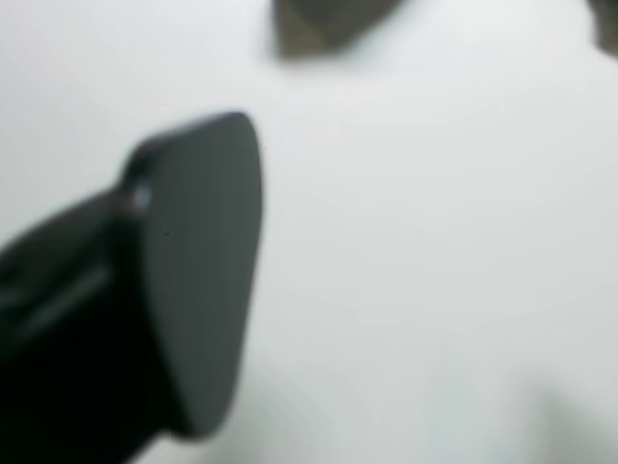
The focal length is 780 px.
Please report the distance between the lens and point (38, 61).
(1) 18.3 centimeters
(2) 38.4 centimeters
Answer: (1)
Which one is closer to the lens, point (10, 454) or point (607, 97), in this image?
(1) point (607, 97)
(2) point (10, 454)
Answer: (2)
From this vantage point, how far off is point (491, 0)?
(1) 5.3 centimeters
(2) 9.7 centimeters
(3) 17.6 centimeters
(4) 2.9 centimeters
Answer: (3)
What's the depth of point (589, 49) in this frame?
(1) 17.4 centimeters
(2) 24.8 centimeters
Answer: (1)
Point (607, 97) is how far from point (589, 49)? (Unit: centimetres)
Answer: 1.2 centimeters
